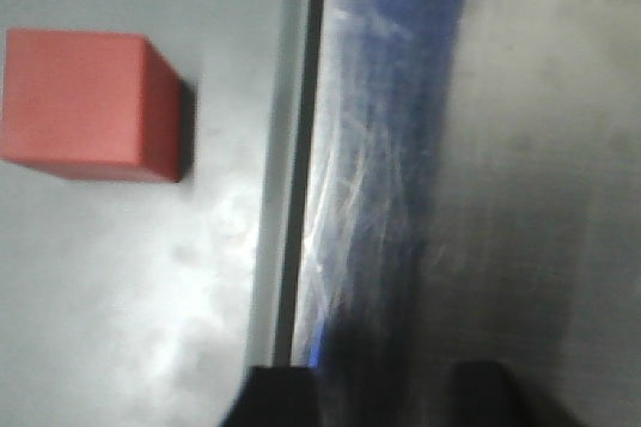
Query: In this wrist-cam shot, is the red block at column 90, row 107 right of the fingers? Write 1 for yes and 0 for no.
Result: 0
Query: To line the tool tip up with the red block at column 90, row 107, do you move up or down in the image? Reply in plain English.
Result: To point straight at the red block at column 90, row 107, the robot's hand shifts in its camera picture up.
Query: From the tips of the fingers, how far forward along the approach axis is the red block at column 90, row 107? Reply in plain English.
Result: In the gripper's forward direction, the gap from the tips to the red block at column 90, row 107 measures 0.04 m.
